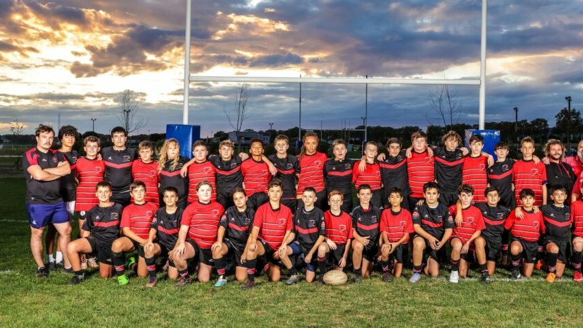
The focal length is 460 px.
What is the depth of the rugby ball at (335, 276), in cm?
494.5
